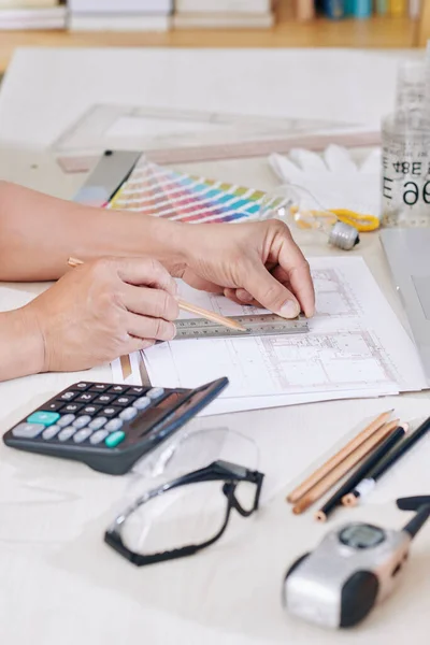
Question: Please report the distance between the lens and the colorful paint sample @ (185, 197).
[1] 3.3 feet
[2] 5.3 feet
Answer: [2]

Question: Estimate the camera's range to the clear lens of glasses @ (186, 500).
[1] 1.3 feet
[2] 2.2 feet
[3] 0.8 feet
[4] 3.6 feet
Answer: [4]

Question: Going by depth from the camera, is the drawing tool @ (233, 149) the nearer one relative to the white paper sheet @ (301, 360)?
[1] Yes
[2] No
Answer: [2]

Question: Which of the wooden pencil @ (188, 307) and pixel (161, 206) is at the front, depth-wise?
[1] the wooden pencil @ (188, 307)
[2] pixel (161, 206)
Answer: [1]

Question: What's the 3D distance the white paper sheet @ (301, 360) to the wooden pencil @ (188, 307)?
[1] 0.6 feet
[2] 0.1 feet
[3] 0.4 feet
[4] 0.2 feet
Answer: [3]

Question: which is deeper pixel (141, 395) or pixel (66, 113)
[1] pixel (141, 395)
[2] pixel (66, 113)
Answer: [2]

